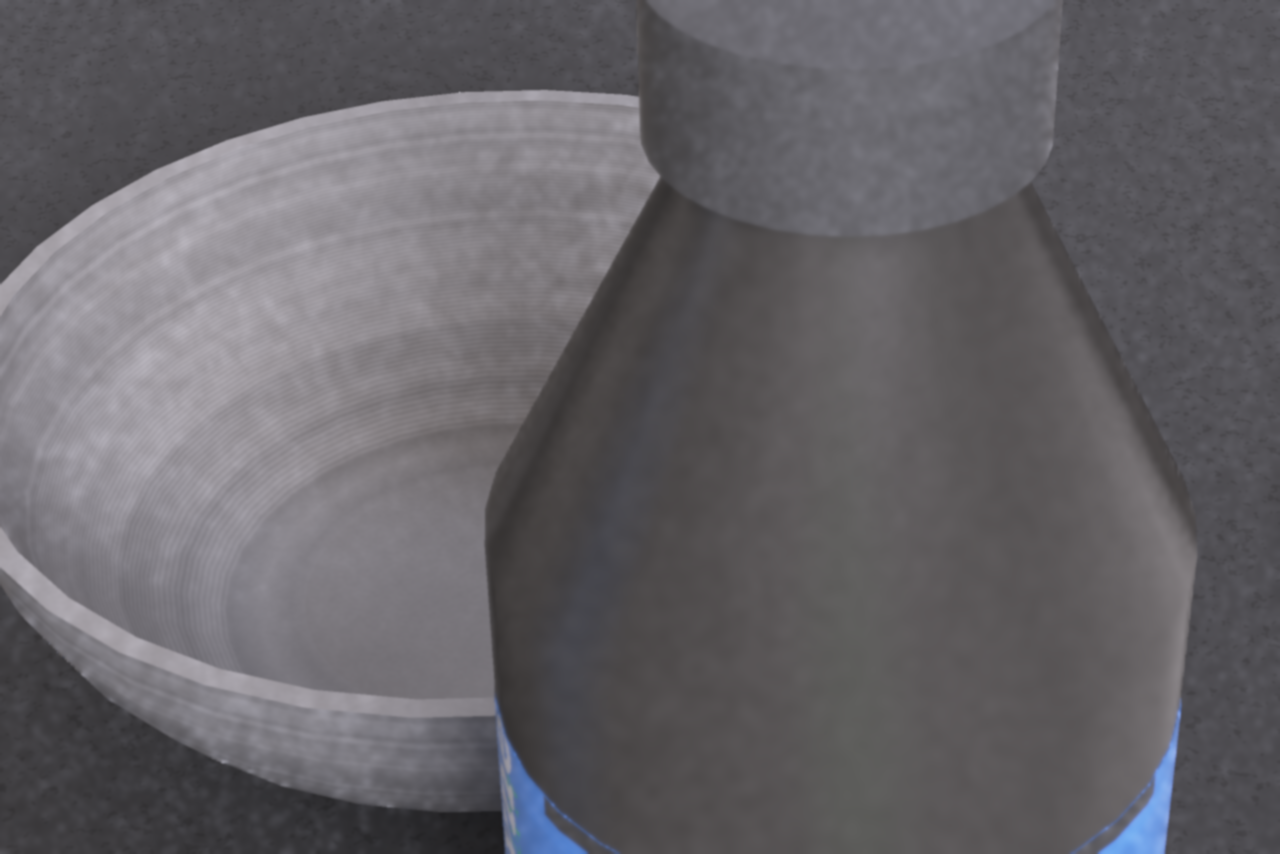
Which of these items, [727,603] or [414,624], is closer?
[727,603]

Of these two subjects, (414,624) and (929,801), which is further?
(414,624)

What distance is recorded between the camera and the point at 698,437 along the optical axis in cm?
20.6

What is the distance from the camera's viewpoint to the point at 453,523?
0.403 metres

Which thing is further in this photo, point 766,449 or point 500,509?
point 500,509

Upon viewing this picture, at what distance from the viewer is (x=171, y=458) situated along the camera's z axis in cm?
40.1

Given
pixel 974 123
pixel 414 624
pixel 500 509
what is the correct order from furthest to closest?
pixel 414 624 → pixel 500 509 → pixel 974 123

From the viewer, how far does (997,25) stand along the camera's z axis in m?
0.193

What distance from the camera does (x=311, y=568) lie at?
1.299 ft

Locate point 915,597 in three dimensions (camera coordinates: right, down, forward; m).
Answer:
(0.020, 0.012, 0.205)

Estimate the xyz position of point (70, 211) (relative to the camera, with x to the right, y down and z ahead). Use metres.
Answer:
(-0.096, -0.036, 0.482)

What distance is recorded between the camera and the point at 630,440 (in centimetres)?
21.0

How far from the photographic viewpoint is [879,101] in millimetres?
190

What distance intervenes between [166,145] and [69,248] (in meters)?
0.108

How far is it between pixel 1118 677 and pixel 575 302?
8.72 inches

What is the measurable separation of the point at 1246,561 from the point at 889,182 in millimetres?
218

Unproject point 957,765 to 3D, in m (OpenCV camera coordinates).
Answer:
(0.023, 0.025, 0.208)

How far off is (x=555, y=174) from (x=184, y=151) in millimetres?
98

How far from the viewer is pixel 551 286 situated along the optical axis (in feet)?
1.402

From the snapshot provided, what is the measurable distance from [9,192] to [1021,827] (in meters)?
0.313

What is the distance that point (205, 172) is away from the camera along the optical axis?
0.410 metres

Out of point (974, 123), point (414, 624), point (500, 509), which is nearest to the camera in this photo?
point (974, 123)

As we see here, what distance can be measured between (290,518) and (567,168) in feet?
0.222
